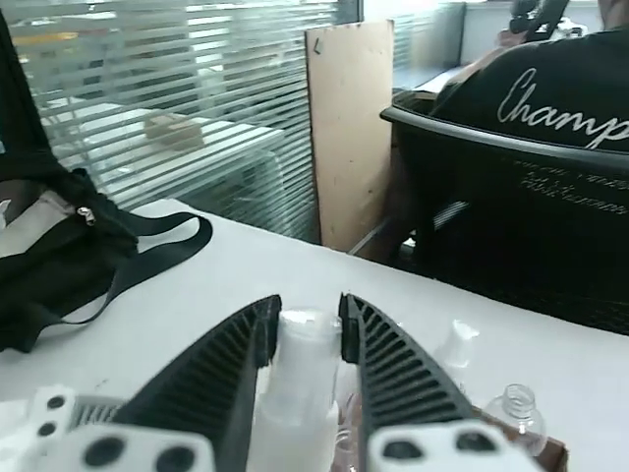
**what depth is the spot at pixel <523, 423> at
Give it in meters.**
Roughly 0.283 meters

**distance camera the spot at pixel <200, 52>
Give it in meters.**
Roughly 0.905 meters

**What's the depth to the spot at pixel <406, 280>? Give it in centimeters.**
Roughly 56.5 centimeters

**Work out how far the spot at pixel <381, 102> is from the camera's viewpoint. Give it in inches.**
Roughly 58.9 inches

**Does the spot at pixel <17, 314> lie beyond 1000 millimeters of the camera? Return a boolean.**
False

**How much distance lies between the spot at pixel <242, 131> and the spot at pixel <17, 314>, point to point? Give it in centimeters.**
Roughly 67.3 centimeters

